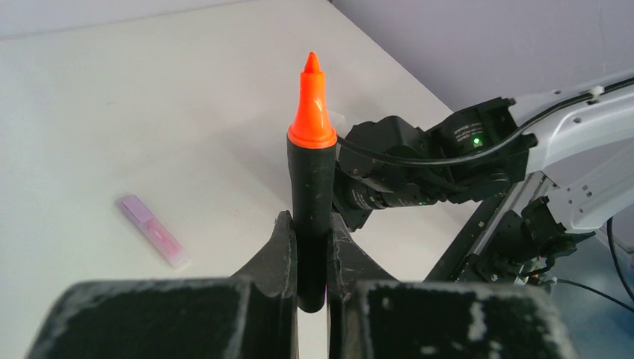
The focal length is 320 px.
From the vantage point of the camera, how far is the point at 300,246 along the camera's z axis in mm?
100

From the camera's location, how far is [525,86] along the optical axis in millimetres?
722

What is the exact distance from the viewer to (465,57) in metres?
0.780

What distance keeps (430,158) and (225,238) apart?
0.287 metres

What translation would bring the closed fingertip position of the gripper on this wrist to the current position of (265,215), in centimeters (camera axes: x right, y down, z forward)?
(-7.9, 3.4, 32.9)

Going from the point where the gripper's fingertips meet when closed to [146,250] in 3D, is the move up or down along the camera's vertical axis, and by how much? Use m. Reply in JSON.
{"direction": "down", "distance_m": 0.069}

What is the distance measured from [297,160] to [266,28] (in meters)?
0.729

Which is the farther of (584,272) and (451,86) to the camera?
(451,86)

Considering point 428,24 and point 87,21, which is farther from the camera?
point 428,24

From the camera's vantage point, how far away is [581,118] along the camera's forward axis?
276mm

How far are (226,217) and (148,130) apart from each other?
18.5 cm

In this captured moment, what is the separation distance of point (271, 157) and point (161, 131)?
17.4cm

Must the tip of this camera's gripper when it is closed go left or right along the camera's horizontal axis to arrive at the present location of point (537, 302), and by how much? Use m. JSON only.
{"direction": "right", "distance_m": 0.025}

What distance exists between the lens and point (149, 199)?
433 millimetres

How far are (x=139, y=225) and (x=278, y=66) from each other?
42.3cm

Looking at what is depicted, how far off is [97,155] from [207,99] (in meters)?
0.195

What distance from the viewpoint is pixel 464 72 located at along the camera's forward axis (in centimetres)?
79.5

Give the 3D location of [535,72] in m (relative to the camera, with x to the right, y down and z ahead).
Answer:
(0.476, -0.239, 0.698)

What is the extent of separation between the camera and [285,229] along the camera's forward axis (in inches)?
4.52

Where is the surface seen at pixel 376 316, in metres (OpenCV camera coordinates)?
(0.006, 0.014, 0.032)

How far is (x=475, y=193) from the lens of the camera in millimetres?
304

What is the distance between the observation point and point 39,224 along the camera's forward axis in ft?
1.224

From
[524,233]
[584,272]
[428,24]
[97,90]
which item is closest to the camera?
[97,90]

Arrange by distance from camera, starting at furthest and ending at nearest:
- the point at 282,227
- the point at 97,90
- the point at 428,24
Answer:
the point at 428,24, the point at 97,90, the point at 282,227

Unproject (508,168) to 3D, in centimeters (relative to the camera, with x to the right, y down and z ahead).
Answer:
(17.4, -1.1, 29.3)

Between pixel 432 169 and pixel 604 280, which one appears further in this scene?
pixel 604 280

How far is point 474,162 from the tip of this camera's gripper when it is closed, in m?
0.210
